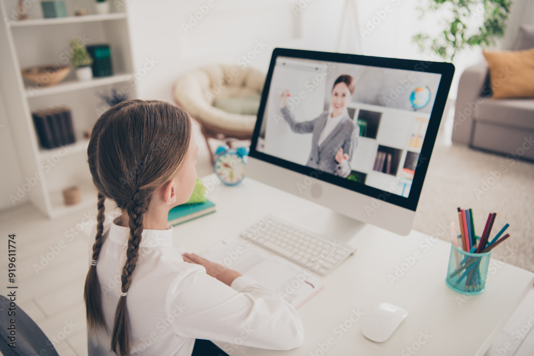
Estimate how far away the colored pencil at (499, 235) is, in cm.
83.3
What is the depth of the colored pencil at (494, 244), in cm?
82.8
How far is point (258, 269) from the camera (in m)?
0.981
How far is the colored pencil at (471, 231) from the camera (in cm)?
85.5
